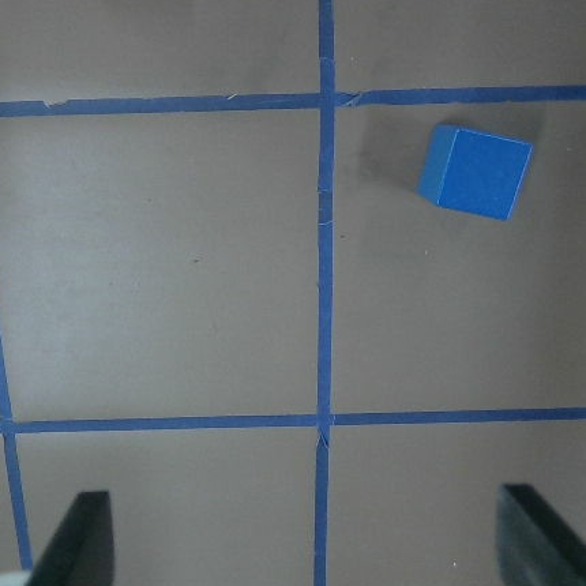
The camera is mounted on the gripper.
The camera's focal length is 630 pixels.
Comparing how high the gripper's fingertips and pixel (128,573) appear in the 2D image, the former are higher.
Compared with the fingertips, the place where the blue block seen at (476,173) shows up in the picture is higher.
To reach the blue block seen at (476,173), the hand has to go right.
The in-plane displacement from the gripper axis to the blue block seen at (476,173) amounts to 4.9 in right and 3.7 in up.
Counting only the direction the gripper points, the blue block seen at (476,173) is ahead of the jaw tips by 9.5 in.
